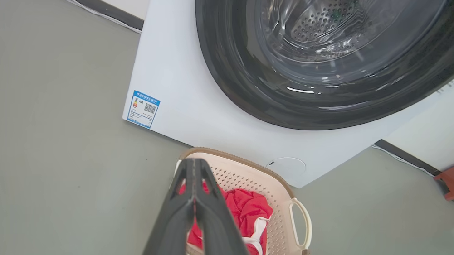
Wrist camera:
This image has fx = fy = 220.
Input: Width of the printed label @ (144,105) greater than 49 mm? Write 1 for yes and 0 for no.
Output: 1
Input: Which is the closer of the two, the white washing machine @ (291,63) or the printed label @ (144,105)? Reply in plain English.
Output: Of the printed label @ (144,105) and the white washing machine @ (291,63), the one nearer the lens is the white washing machine.
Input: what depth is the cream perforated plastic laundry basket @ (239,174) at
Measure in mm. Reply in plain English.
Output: Along the camera's viewing axis, the cream perforated plastic laundry basket @ (239,174) is 591 mm out.
